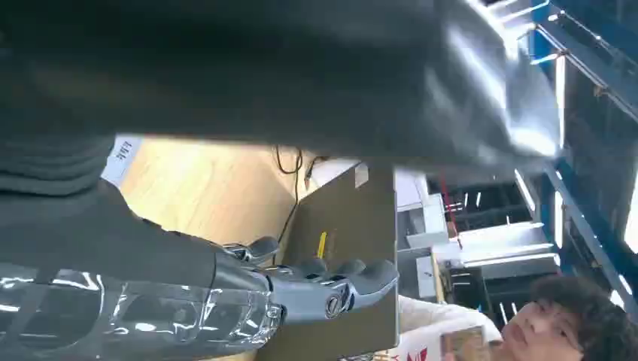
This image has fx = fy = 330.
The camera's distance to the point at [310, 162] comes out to 82.9 centimetres.
